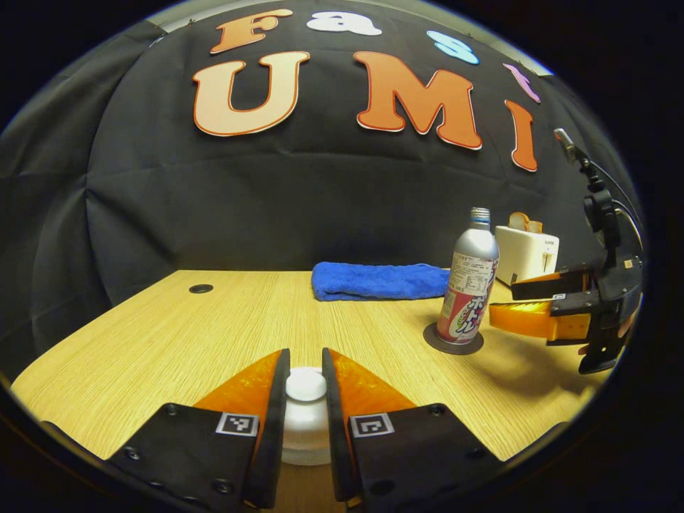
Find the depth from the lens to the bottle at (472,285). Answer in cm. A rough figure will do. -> 24 cm
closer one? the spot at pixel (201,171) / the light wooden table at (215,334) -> the light wooden table at (215,334)
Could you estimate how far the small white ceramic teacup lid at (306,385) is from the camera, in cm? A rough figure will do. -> 10 cm
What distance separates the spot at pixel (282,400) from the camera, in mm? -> 80 mm
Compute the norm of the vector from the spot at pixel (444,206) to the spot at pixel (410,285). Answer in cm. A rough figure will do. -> 27 cm
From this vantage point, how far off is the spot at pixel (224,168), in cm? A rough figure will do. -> 44 cm
